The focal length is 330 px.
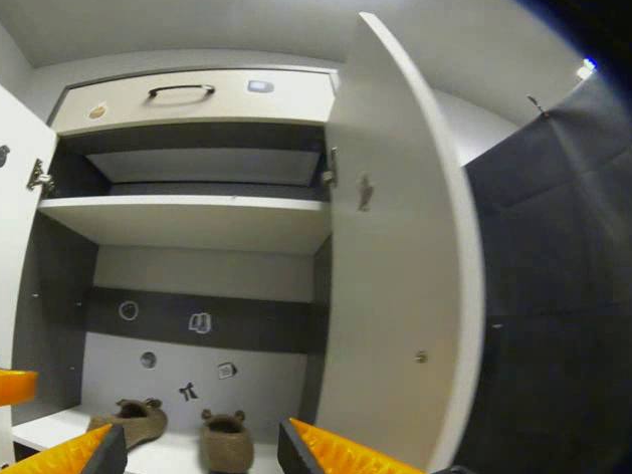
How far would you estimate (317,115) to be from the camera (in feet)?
1.72

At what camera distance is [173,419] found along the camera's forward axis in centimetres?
51.6

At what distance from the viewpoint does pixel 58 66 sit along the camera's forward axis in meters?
1.38

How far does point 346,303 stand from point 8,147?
54.4 cm

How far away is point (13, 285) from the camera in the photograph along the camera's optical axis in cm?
31.5

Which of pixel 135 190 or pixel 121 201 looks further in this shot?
pixel 135 190

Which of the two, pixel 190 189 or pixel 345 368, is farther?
pixel 190 189

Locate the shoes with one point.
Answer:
[130,419]

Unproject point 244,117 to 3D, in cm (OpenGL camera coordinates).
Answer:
(-10.2, 23.0, -49.9)

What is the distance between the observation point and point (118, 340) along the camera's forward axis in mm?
551

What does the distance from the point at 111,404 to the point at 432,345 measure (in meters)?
0.68

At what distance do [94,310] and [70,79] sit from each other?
1855mm

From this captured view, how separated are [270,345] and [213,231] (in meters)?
0.29

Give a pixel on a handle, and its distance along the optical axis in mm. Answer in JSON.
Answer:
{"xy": [181, 88], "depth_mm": 507}

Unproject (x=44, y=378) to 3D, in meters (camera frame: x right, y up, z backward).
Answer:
(-0.473, -0.288, -0.366)

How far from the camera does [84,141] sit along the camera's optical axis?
1.545ft

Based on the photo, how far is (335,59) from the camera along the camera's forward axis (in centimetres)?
186.7

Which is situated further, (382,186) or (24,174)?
(24,174)

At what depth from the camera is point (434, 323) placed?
6.80 inches
